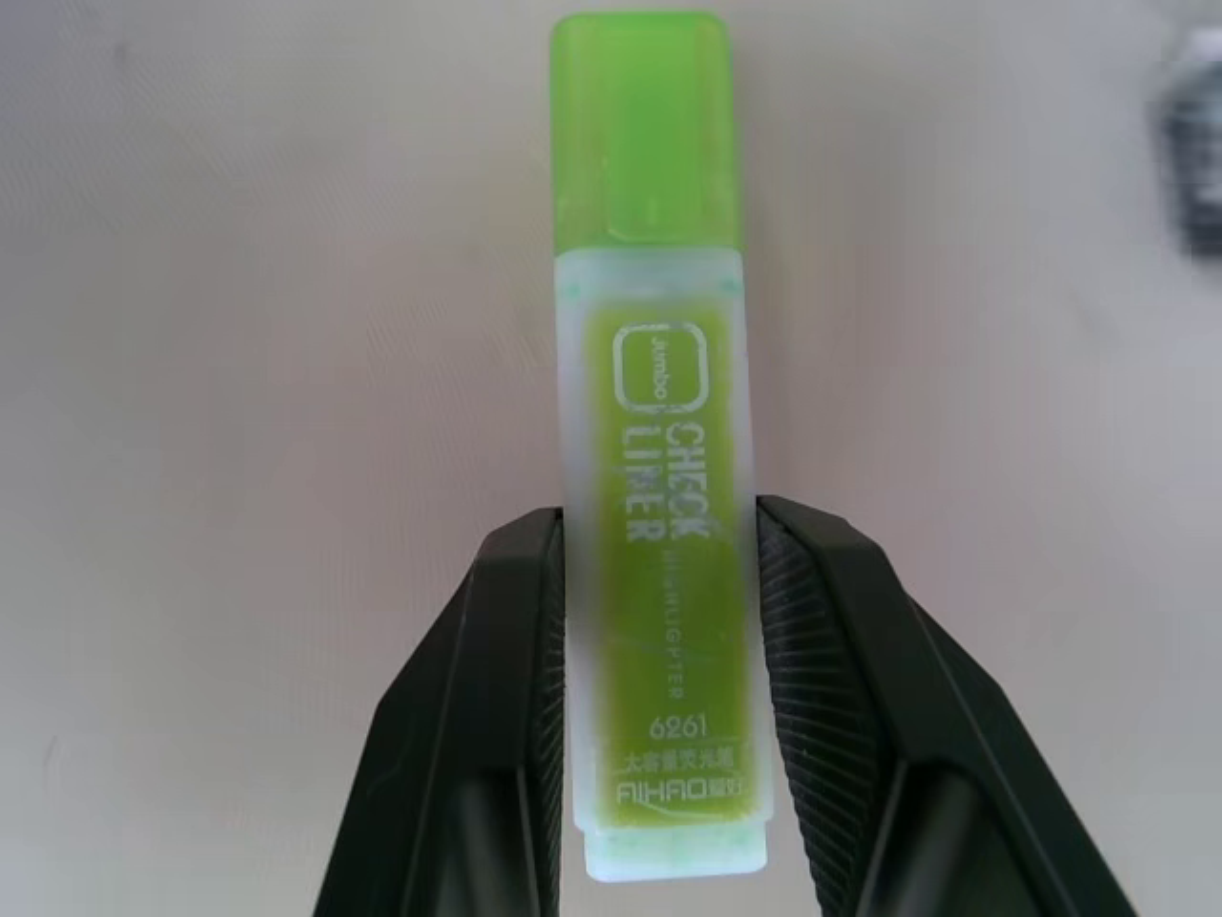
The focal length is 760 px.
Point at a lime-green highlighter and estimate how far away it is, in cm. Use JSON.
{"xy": [669, 682], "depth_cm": 8.7}
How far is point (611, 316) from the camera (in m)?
0.089
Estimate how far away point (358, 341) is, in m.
0.110
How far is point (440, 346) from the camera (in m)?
0.110
